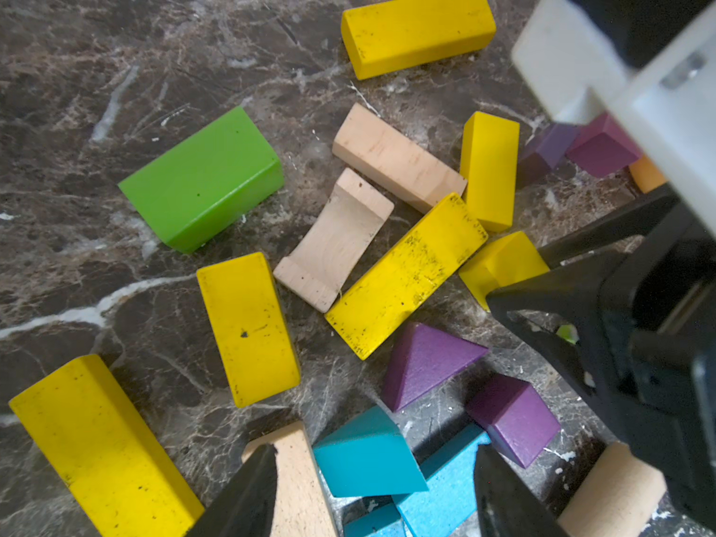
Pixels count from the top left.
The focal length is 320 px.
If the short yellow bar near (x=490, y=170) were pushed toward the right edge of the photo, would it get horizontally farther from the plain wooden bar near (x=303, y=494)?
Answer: yes
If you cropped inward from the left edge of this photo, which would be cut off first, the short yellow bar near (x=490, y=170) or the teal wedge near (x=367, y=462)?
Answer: the teal wedge
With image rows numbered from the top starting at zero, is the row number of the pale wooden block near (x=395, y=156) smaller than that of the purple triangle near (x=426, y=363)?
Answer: yes
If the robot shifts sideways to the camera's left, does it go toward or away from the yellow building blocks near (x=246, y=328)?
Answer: toward
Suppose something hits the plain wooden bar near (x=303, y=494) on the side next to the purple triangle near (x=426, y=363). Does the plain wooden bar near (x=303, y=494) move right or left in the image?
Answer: left
